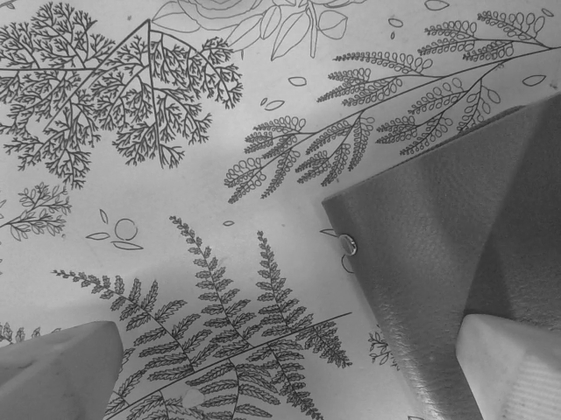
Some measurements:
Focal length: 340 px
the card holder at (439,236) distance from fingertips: 4.8 centimetres
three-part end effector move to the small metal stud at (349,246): 1.7 centimetres to the right, 2.1 centimetres up and 1.3 centimetres forward
